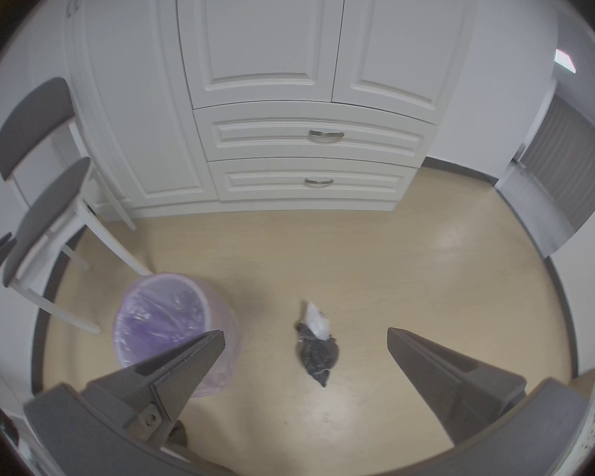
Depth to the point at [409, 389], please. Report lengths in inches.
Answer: approx. 14.4 in
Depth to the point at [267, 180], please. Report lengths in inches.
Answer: approx. 25.0 in
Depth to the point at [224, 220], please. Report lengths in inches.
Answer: approx. 29.0 in
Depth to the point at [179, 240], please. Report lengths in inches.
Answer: approx. 26.1 in
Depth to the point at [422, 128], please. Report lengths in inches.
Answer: approx. 18.1 in
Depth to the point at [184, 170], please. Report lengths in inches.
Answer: approx. 22.2 in
